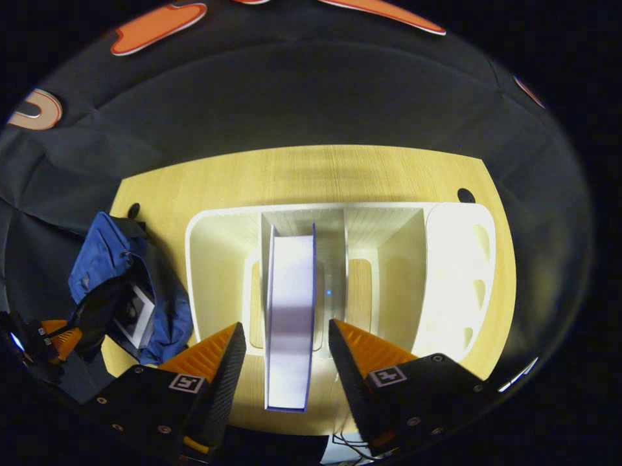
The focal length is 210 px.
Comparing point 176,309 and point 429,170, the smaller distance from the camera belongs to point 176,309.
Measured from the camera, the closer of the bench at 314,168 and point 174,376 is point 174,376.
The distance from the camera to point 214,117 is 275 millimeters.
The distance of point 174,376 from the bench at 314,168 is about 434 millimeters.
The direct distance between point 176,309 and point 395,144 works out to 632 millimeters.
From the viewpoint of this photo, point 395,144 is 405 millimeters away.
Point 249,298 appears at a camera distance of 355 millimeters.
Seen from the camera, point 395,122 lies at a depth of 310 millimeters.
